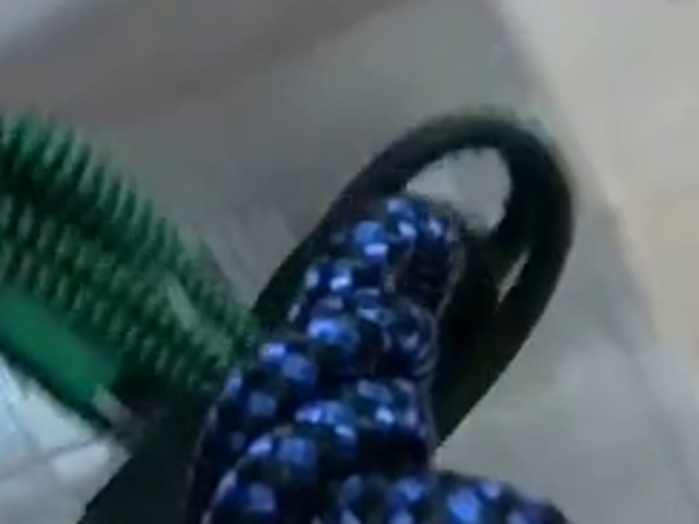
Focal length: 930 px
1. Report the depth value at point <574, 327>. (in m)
About 0.166 metres.
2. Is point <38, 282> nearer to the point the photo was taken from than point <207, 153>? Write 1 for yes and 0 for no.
1
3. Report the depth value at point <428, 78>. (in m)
About 0.158 metres.
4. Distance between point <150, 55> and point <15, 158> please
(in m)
About 0.036 metres.
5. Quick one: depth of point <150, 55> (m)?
About 0.151 metres.
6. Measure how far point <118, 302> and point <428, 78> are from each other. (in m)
About 0.066 metres.
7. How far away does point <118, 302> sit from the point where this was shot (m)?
About 0.123 metres.
